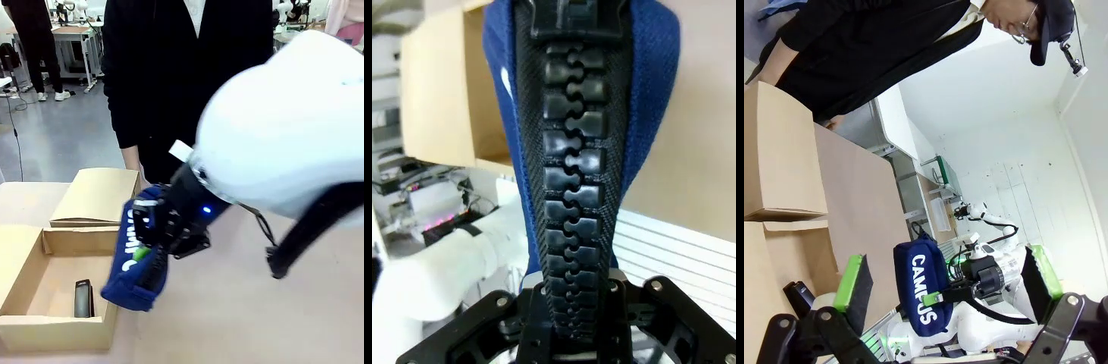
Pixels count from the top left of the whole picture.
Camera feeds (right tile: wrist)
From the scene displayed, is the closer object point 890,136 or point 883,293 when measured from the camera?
point 883,293

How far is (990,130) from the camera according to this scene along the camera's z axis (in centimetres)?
346.8

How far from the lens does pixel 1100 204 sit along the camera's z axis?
286.8 cm

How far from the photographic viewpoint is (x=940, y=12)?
2.011 ft

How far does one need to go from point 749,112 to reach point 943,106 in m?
2.713

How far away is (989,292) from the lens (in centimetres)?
56.4

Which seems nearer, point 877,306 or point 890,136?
point 877,306

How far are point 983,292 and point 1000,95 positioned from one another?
9.216 ft

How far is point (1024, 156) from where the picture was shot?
3323 millimetres

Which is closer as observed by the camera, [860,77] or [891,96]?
[860,77]

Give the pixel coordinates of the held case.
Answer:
(922, 285)

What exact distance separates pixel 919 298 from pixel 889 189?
2.292ft

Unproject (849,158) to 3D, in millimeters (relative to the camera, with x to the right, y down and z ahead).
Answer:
(-261, -82, 916)

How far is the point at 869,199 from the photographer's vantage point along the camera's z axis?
3.173 feet

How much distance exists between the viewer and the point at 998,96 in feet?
9.785

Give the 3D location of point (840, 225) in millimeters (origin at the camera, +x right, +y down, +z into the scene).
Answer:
(-238, 121, 737)

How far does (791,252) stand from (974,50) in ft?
7.653

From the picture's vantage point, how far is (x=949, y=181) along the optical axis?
2183 mm
